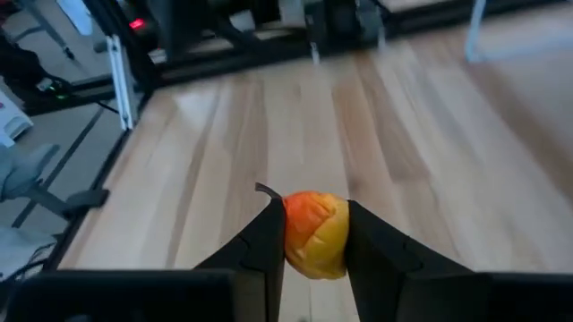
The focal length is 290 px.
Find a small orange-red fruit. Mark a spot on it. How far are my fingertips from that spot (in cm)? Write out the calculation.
Where the fingertips would meet: pixel (315, 210), depth ≈ 10.9 cm
Small orange-red fruit: pixel (314, 233), depth ≈ 8.7 cm
Forward = object depth - fingertip depth = 8.7 - 10.9 = -2.2 cm
Right of the fingertips ≈ -0.3 cm
Down from the fingertips ≈ 0.3 cm
Distance = √(forward² + right² + down²) = √((-2.2)² + (-0.3)² + 0.3²) = 2.2 cm
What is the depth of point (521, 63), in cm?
36.3
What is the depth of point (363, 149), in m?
0.327
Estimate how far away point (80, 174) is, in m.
0.415
